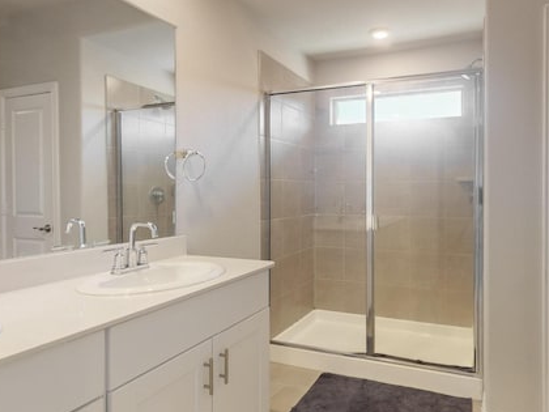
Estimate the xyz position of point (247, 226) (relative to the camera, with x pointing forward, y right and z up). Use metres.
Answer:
(2.61, -0.17, -0.13)

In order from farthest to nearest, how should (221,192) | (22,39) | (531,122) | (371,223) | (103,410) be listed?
(371,223) → (221,192) → (531,122) → (22,39) → (103,410)

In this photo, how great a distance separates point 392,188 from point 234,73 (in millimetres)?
1522

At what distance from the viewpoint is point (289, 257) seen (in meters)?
3.12

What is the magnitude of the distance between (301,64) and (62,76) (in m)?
2.14

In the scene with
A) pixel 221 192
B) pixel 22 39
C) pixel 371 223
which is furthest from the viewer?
pixel 371 223

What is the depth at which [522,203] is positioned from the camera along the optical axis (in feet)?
5.83

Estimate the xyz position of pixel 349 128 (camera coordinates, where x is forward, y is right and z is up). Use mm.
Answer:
(3196, 635, 646)

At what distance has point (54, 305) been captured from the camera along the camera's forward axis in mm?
1191

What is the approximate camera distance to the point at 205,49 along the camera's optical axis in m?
2.19

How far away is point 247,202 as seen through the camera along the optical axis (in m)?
2.61

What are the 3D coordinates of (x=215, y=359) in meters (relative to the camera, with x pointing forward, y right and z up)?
(1.45, -0.21, -0.54)

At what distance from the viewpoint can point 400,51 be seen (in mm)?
3175

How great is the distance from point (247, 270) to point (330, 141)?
1965mm

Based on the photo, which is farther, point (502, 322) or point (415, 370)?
point (415, 370)

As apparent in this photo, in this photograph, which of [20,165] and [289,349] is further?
[289,349]

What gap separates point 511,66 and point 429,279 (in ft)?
5.98

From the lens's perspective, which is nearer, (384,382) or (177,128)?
(177,128)

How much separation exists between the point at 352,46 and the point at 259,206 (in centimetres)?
157

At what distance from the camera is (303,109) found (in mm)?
3202

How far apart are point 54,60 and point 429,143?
99.5 inches

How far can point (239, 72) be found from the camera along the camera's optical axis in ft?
8.21

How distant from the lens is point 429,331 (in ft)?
9.94
